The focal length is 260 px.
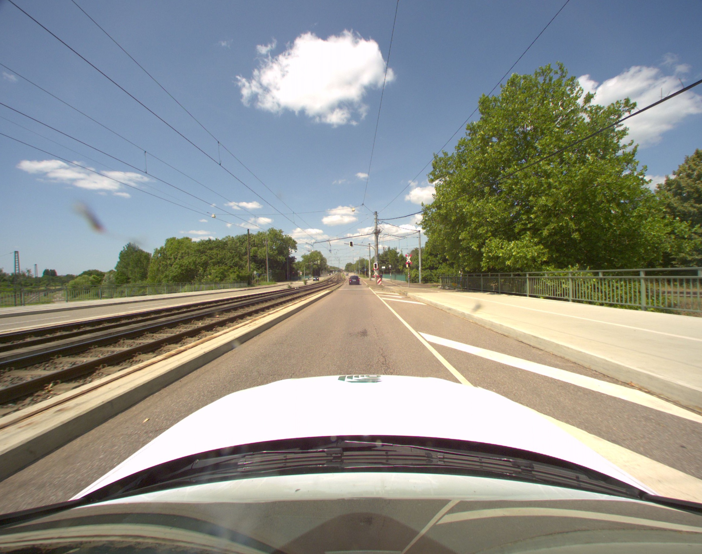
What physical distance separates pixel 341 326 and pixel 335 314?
271 cm

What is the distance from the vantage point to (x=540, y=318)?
285 inches

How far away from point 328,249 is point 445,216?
2826 cm

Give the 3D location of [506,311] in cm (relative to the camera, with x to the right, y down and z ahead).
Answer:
(497, 118, 867)

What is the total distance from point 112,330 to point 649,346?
11.4 meters

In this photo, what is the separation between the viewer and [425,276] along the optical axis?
40763 millimetres

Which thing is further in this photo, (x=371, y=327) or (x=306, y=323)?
(x=306, y=323)

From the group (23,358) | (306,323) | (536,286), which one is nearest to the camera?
(23,358)

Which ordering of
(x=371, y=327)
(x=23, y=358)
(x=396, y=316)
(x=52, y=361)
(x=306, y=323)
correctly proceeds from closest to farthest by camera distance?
(x=23, y=358), (x=52, y=361), (x=371, y=327), (x=306, y=323), (x=396, y=316)

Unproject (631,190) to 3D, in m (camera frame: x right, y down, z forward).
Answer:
(12.29, -3.76, 11.70)

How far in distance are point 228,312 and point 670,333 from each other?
1315 cm

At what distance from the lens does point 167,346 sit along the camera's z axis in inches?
215

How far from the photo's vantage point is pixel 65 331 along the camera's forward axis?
25.1 feet

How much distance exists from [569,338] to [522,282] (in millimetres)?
11847

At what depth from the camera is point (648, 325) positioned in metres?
5.78

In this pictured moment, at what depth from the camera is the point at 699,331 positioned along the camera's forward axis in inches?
200

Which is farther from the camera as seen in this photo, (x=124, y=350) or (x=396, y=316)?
(x=396, y=316)

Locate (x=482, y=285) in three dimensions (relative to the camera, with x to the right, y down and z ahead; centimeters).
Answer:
(851, 69, 1763)

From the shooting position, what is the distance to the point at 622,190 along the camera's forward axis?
11551 millimetres

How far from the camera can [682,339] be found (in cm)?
460

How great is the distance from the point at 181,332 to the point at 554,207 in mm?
16172

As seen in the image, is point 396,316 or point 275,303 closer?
point 396,316

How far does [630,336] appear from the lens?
500 centimetres
